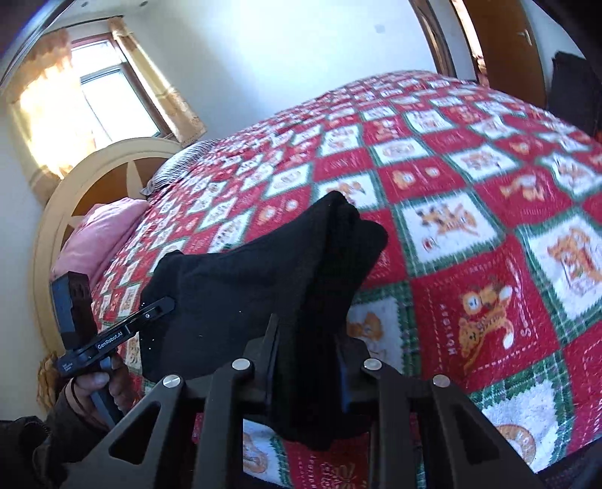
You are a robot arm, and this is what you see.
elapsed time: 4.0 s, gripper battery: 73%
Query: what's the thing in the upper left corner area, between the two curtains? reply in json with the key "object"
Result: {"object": "window"}
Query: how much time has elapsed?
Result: 4.0 seconds
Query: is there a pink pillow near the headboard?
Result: yes, there's a pink pillow by the headboard.
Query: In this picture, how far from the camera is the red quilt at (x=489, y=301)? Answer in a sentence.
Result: From the viewpoint of this photo, the red quilt at (x=489, y=301) is 0.112 m away.
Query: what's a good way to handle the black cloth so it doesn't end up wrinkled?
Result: lay it flat and smooth it before folding
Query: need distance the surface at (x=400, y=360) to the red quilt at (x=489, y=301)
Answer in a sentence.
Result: The estimated distance from the red quilt at (x=489, y=301) to the surface at (x=400, y=360) is 0.071 m.
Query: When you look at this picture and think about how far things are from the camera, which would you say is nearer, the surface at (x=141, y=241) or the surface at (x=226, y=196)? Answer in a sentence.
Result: From the camera's viewpoint, the closer of the surface at (x=141, y=241) and the surface at (x=226, y=196) is the surface at (x=226, y=196).
